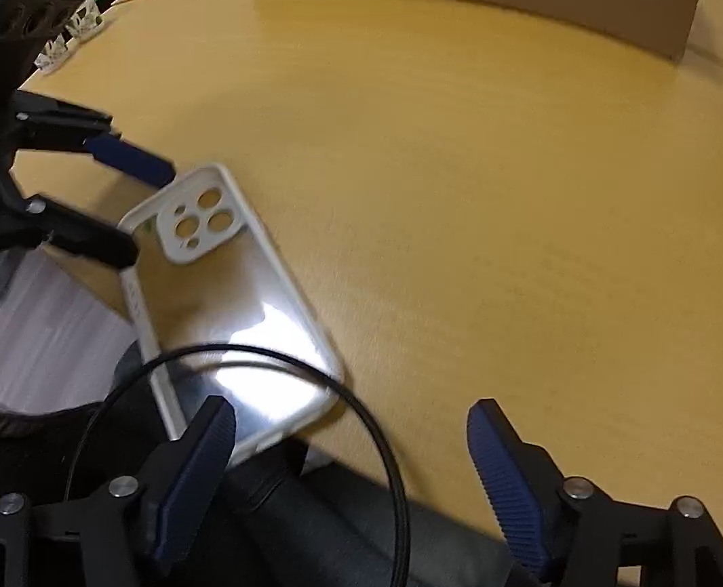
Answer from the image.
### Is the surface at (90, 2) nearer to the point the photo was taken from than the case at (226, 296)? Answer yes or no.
No

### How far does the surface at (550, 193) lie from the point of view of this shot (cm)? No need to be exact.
18 centimeters

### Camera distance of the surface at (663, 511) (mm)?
65 millimeters

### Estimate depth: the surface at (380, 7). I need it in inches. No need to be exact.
12 inches

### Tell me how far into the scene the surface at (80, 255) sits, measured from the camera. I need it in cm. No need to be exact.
15 centimeters

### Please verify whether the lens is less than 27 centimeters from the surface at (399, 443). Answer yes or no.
Yes

